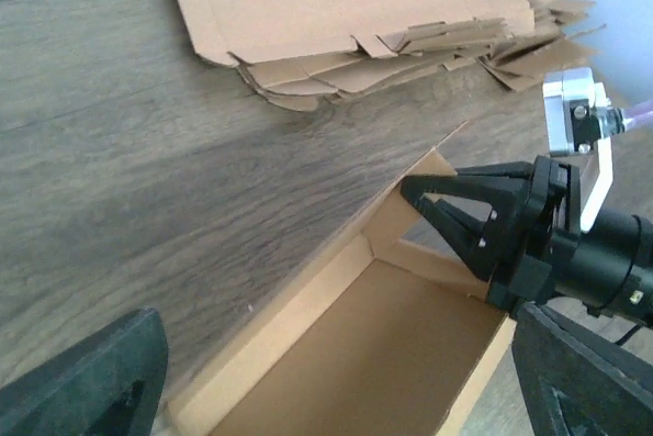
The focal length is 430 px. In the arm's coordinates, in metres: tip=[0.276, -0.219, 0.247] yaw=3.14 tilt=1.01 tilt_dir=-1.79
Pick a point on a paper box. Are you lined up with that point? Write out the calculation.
Paper box: at (381, 342)
Where the gripper would land if lowered vertically: (231, 399)
Error right in the image ≈ 0.087 m
Error up in the image ≈ 0.031 m
Image right, in the arm's axes = (cos(yaw), sin(yaw)) = (cos(3.14), sin(3.14)) = (-1.000, 0.002)
Image up, in the arm's axes = (-sin(yaw), cos(yaw)) = (-0.002, -1.000)
Move = error right · image right + error up · image up = 0.087 · (-1.000, 0.002) + 0.031 · (-0.002, -1.000) = (-0.087, -0.031) m
New position = tip + move = (0.276, -0.219) + (-0.087, -0.031) = (0.189, -0.250) m
Distance to move = √((-0.087)² + (-0.031)²) = 0.092 m
Lined up (within 0.02 m)? 0.092 ≥ 0.02, so no
